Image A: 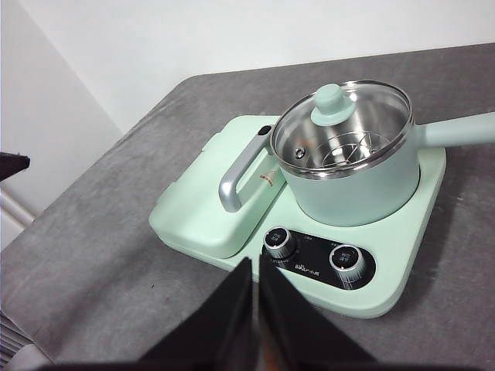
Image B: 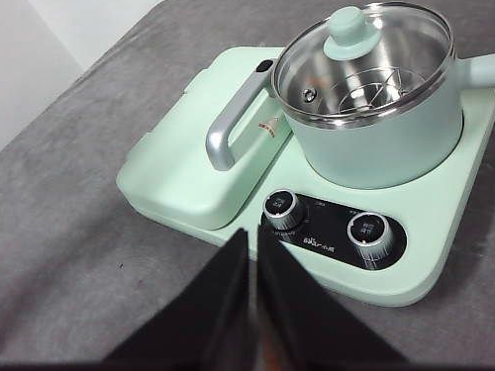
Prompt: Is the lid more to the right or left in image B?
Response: right

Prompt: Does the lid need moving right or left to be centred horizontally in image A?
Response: left

